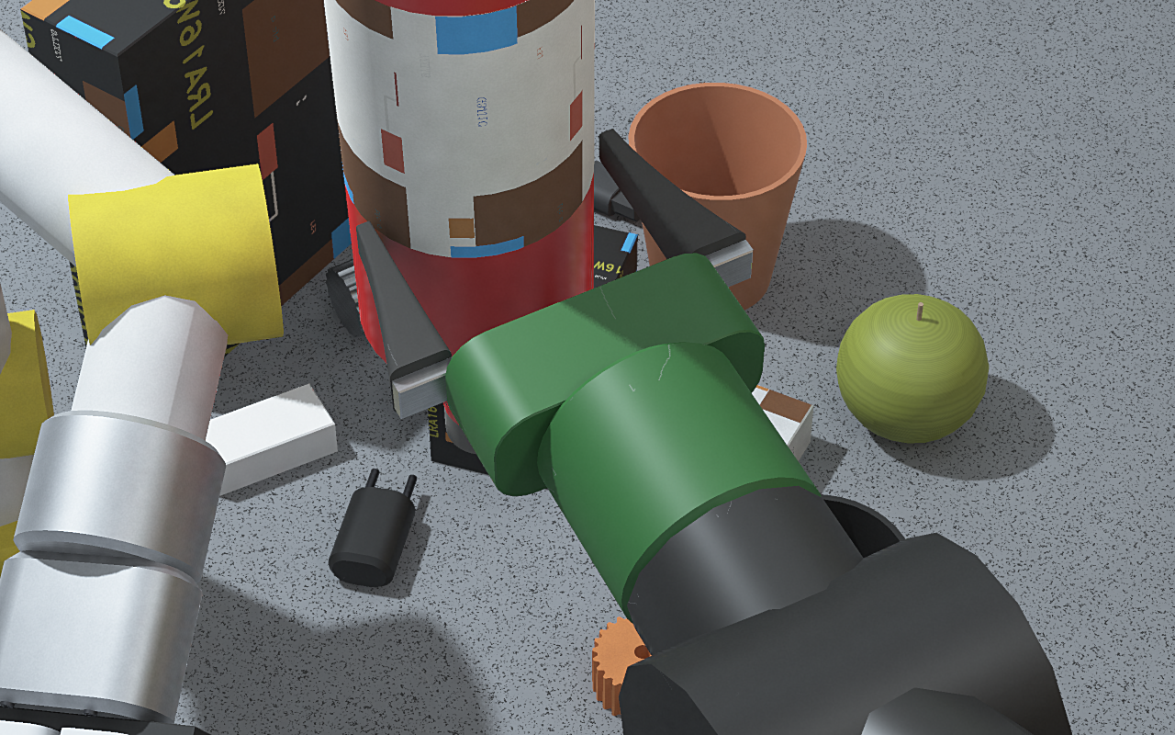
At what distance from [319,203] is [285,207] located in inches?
1.23

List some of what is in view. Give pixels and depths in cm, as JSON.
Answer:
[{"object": "bottle", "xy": [468, 154], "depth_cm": 84.9}, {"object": "cup", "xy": [727, 161], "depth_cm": 138.3}]

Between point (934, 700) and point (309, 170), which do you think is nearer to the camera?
point (934, 700)

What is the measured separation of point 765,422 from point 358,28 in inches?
6.98

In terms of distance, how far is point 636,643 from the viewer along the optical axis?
3.914ft

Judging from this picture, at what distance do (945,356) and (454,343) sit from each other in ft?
1.317

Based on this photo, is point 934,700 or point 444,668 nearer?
point 934,700

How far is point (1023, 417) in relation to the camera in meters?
1.323

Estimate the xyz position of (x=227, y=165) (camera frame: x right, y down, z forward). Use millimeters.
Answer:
(-176, -98, 1277)

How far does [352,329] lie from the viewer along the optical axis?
53.39 inches

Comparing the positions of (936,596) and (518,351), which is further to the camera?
(518,351)

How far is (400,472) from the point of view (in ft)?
4.252

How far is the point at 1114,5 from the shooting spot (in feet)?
5.102

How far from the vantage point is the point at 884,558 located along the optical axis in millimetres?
779

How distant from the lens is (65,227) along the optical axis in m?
0.973

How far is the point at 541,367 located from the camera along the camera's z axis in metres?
0.835

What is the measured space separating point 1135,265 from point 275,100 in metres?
0.466

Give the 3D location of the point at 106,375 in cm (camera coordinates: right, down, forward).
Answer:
(-17.4, 0.3, 94.7)
